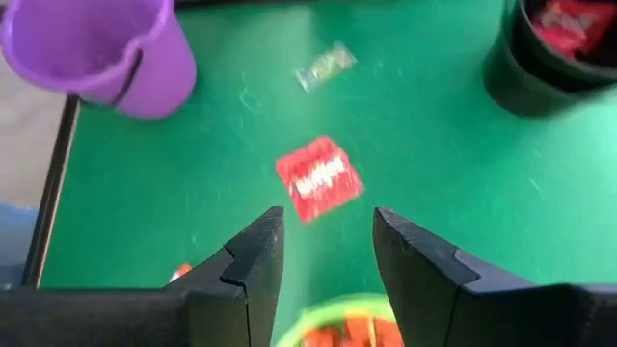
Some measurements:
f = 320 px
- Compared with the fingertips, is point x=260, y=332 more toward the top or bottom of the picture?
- Bottom
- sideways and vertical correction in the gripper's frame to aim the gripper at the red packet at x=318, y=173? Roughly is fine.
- Right: 3 millimetres / down: 71 millimetres
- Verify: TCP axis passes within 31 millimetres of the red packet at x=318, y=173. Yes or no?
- No
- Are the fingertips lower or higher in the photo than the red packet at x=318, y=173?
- Lower
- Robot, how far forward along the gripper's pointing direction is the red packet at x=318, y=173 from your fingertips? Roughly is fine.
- 236 millimetres
